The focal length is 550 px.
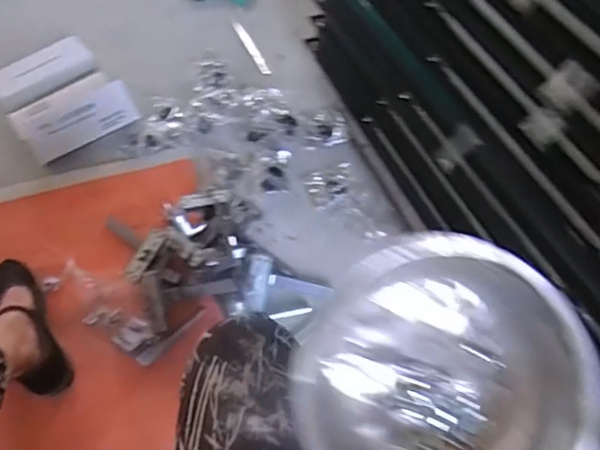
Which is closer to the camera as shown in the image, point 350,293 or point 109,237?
point 350,293

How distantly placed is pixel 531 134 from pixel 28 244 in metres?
0.830

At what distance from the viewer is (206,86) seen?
1226 millimetres

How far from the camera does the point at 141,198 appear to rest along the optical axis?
1.049 metres

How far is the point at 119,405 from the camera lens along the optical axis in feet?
2.726

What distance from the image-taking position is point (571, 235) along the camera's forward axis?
0.759m

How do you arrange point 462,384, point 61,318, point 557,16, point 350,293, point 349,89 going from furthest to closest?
1. point 349,89
2. point 61,318
3. point 557,16
4. point 462,384
5. point 350,293

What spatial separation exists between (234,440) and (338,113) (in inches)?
34.76

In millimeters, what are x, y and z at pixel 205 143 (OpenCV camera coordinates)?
(-195, -168, 1118)

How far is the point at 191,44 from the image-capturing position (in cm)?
131.9

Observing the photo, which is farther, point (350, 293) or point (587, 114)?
point (587, 114)

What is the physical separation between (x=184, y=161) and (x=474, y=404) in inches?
31.90

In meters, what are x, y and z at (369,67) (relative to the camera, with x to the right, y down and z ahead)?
(0.128, -0.296, 1.053)

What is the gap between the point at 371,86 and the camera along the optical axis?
3.500ft

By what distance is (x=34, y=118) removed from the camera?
1.051m

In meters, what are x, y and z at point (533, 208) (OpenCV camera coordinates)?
(0.316, -0.023, 0.802)

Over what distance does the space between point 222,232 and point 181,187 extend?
16.6 centimetres

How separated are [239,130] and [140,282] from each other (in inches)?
15.77

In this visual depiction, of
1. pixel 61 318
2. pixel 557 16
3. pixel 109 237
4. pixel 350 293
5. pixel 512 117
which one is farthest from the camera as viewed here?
pixel 109 237

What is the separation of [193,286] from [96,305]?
0.166 m

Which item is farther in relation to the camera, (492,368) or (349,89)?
(349,89)

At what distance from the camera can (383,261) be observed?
0.375m

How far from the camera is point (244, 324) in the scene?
0.496 meters
